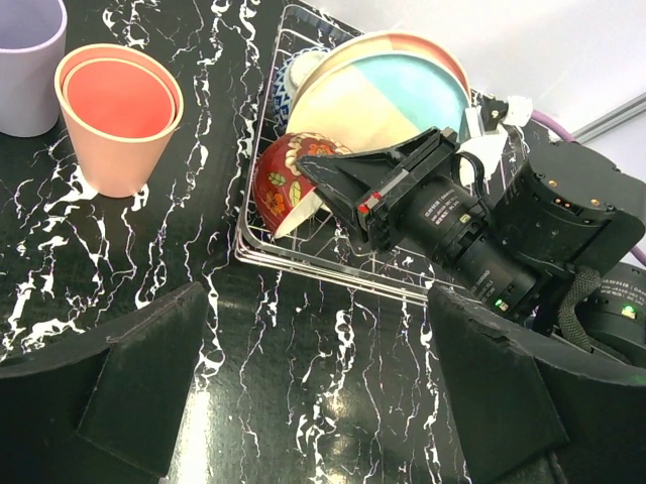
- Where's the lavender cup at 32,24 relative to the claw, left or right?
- left
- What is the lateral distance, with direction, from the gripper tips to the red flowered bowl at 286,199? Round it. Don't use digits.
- left: three centimetres
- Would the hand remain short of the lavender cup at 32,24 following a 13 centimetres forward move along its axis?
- yes
